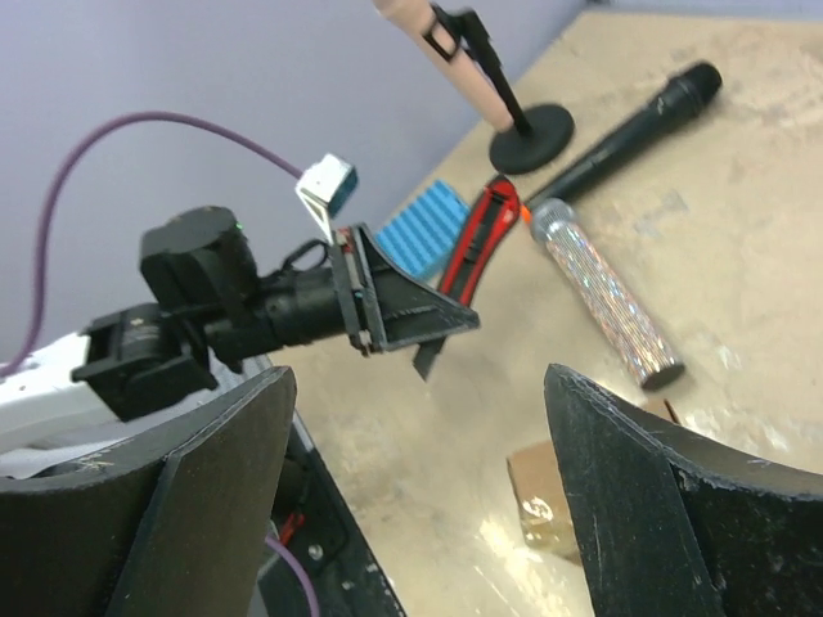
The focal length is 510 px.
Which way, and how far, should the hand shift sideways to be centered on the box at pixel (544, 513) in centimeters?
right: 7.8
lateral offset of the glittery cylinder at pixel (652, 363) from the gripper fingers in centimeters?
right: 18.2
Along the tool's pointing axis, how far past the tip is the glittery cylinder in centimeters? Digits only.
14.3
